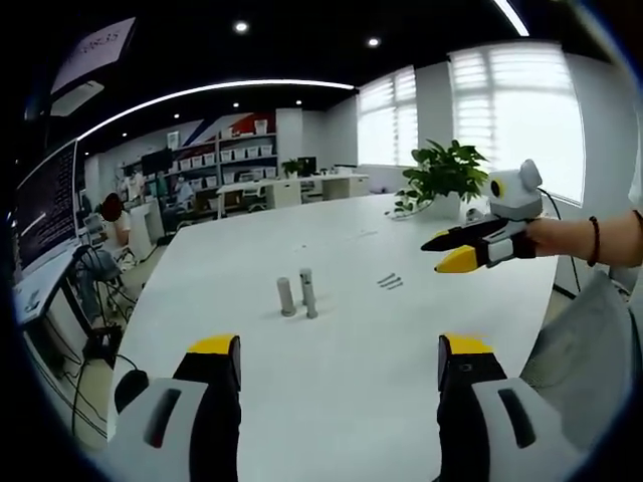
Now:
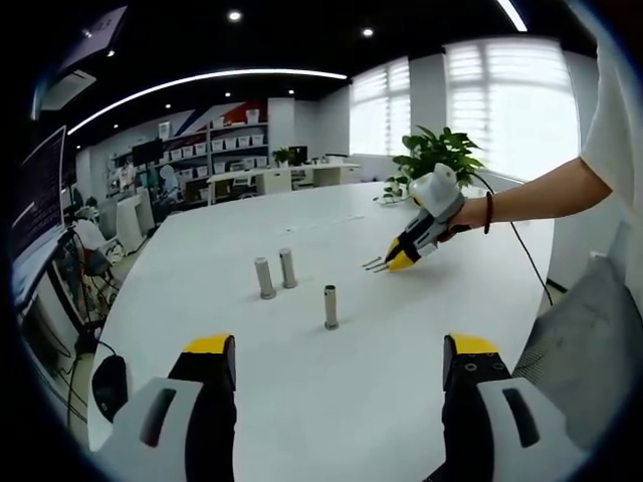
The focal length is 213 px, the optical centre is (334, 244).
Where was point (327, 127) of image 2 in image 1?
[334, 137]
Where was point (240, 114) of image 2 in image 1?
[249, 125]
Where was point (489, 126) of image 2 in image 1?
[495, 133]
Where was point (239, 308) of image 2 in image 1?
[262, 325]
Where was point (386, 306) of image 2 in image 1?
[401, 322]
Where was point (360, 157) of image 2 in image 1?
[368, 167]
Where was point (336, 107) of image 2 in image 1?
[343, 118]
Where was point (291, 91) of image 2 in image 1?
[299, 102]
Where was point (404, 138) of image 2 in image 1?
[413, 151]
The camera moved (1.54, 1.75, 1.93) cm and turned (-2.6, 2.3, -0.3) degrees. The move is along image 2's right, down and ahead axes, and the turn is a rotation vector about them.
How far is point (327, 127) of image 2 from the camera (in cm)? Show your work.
In image 1: (334, 137)
Lens distortion: too large to triangulate
Depth ≈ 486.2 cm
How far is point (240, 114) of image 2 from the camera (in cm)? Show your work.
In image 1: (249, 125)
Lens distortion: too large to triangulate
Depth ≈ 425.2 cm
